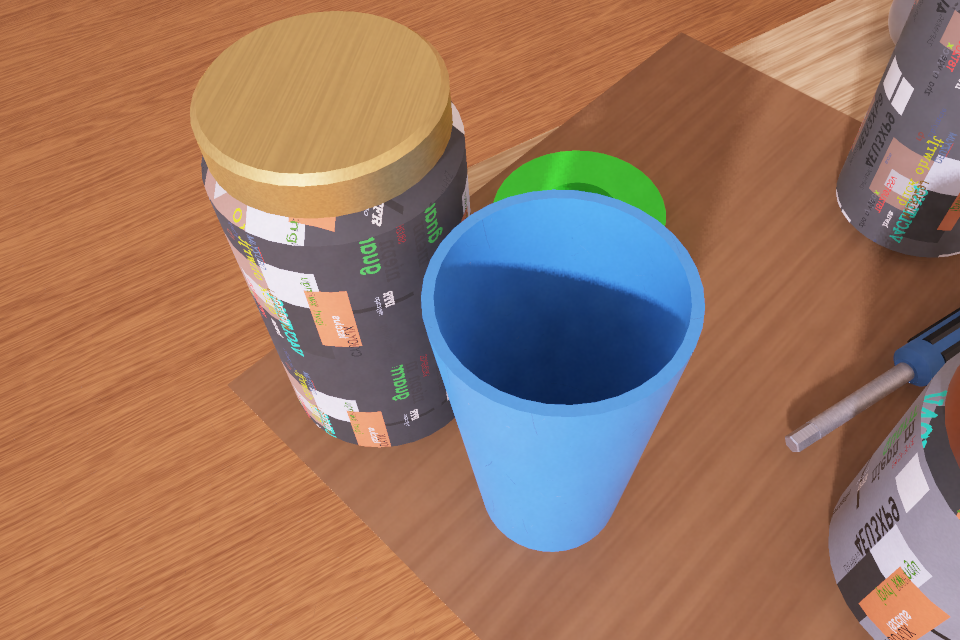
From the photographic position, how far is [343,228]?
20.4 centimetres

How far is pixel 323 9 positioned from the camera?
1850 millimetres

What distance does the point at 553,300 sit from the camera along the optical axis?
246mm

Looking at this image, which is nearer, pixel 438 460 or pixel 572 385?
pixel 572 385

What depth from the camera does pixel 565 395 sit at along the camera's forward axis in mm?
281

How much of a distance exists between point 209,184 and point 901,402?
24.8 centimetres

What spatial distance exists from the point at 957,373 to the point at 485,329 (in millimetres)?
121

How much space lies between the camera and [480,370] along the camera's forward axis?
25.2 centimetres

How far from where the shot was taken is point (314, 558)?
1135 mm

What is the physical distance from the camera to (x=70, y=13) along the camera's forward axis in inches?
74.09

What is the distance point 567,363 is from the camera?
268 millimetres

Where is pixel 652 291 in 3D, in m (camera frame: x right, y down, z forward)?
(0.045, -0.008, 0.220)

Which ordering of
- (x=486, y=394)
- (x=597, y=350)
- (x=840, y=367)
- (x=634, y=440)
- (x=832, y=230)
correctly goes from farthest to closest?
(x=832, y=230), (x=840, y=367), (x=597, y=350), (x=634, y=440), (x=486, y=394)

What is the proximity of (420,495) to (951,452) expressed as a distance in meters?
0.164

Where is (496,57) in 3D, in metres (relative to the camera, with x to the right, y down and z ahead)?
(0.034, -0.544, 1.730)

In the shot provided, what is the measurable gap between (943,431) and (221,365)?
1.236 meters

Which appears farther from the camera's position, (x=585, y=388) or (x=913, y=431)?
(x=585, y=388)
